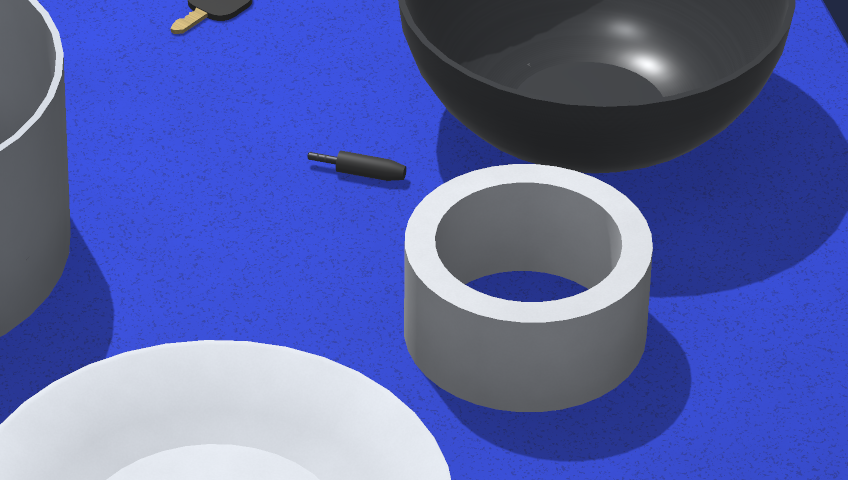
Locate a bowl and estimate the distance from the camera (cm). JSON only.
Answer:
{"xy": [596, 70], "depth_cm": 151.0}

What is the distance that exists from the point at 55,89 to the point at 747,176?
0.314 m

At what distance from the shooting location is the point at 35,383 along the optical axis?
1350mm

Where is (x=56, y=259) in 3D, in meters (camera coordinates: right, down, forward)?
(-0.154, 0.008, 1.391)

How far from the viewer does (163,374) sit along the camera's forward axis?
4.356 ft

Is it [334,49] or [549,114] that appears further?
[334,49]

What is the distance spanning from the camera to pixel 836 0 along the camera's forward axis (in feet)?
10.216

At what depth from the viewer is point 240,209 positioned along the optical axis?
1.437m

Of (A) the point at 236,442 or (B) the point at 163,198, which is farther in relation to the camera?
(B) the point at 163,198

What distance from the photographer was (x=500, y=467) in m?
1.315

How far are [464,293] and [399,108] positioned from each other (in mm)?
191

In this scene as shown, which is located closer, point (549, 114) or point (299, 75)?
point (549, 114)

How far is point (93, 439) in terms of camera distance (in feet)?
4.295

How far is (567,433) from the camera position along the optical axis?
4.364ft

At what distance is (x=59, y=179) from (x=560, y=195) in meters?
0.207

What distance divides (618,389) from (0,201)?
0.261 meters

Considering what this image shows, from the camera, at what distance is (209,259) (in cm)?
141.1

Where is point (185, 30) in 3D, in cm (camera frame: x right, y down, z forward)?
(-11.0, -9.7, 153.5)
